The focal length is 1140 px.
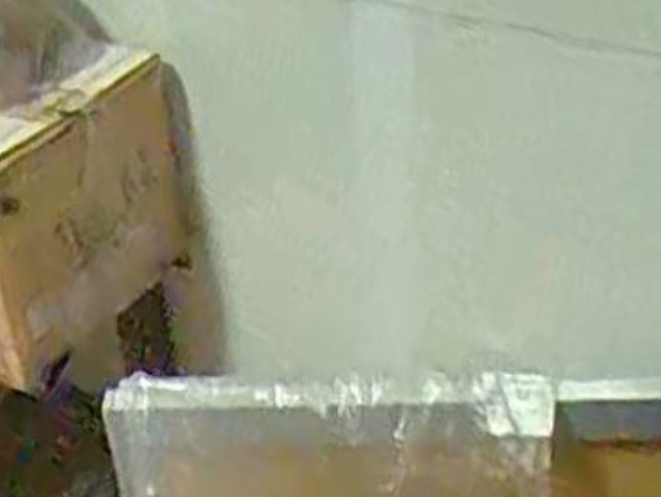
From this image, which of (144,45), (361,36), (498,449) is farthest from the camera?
(144,45)

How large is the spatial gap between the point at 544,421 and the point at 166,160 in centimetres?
37.4

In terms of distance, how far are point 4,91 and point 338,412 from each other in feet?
1.13

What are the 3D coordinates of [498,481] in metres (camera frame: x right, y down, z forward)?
(0.100, 0.139, 0.695)

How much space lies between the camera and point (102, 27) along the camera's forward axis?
94.3cm

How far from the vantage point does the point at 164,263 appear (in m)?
0.93

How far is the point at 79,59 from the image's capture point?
87.1cm

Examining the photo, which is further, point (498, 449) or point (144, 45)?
point (144, 45)

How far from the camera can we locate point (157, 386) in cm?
71.6

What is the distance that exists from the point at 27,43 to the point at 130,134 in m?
0.11

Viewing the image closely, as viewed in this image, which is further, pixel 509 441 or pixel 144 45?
pixel 144 45

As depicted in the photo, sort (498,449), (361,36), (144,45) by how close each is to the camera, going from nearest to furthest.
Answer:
(498,449)
(361,36)
(144,45)

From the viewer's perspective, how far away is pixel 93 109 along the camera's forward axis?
33.63 inches

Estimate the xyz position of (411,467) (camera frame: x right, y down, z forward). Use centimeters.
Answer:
(5.0, 13.5, 71.5)

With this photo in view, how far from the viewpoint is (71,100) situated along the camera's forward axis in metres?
0.85

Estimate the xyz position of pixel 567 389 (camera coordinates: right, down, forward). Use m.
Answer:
(0.144, 0.086, 0.707)

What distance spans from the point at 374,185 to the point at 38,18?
29.9 cm

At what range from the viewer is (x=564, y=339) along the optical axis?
862 mm

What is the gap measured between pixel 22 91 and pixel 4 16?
58 mm

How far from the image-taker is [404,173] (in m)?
0.91

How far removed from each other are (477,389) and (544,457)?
5.7 centimetres

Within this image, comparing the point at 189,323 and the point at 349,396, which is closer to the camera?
the point at 349,396

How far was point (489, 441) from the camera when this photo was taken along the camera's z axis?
70.7cm
